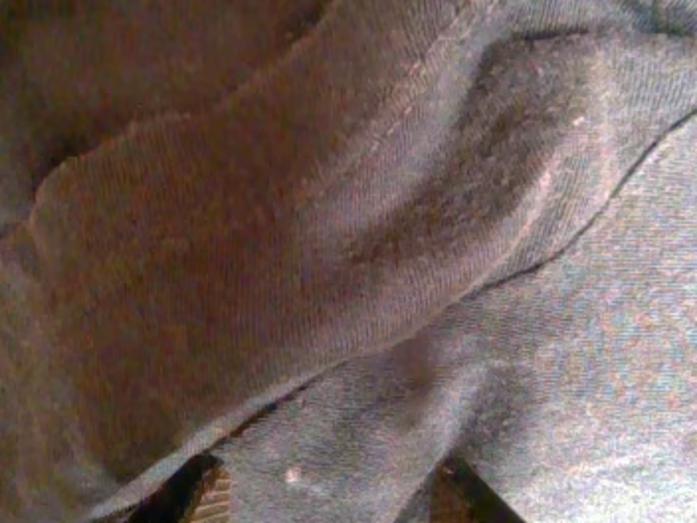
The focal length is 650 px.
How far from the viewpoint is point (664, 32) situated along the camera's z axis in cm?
8.2

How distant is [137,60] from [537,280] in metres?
0.063

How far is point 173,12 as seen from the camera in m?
0.082

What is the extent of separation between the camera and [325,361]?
0.310 feet

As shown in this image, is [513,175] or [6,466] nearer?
[513,175]

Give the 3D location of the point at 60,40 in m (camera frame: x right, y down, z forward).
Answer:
(-0.038, -0.029, 0.084)

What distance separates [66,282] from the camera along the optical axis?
9.4 centimetres

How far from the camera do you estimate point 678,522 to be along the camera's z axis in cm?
11.7

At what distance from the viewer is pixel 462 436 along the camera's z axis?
106 mm

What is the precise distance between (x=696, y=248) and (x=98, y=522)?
0.347 ft

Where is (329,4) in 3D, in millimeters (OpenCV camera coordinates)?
(-2, -31, 78)

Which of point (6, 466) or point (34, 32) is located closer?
point (34, 32)

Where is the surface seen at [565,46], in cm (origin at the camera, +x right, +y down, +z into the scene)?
(2.7, -2.6, 8.0)

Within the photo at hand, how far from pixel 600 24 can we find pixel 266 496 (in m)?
0.087

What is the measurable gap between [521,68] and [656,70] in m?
0.017

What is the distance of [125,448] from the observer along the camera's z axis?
9.9cm

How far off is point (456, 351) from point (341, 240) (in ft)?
0.089

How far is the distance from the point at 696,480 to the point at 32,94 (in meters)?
0.122

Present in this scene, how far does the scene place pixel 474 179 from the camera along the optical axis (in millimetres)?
85

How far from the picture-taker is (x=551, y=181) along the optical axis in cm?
8.5

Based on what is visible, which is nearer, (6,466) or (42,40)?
(42,40)
